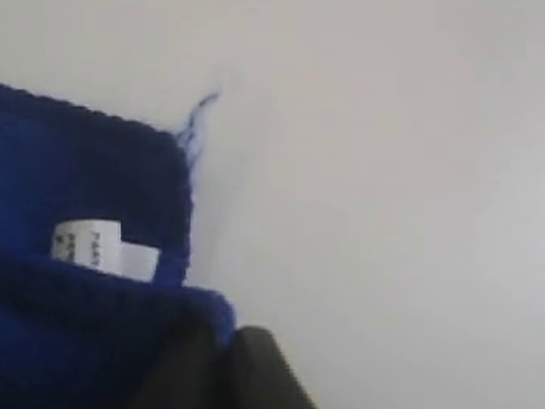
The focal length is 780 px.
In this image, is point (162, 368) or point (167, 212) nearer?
point (162, 368)

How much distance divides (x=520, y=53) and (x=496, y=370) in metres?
0.08

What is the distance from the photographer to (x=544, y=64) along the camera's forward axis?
18.9 cm

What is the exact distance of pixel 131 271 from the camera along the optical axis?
5.76 inches

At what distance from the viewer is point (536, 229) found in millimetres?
170

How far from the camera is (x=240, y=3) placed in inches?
7.12

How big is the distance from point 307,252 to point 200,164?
1.12 inches

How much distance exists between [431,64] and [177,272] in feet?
0.26

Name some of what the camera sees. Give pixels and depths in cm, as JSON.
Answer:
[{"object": "little white label", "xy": [105, 250], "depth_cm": 14.6}]

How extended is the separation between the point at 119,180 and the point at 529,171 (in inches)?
3.51

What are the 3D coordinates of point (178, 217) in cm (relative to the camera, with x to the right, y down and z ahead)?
(-1.8, 0.3, 15.3)

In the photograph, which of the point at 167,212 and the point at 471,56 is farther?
the point at 471,56

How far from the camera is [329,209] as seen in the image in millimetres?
164

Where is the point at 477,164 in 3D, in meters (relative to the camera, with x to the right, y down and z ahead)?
(0.044, -0.009, 0.174)

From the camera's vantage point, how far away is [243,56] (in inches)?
6.89

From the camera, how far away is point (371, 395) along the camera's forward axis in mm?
149

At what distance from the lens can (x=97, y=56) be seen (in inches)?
6.63

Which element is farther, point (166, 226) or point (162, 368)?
point (166, 226)
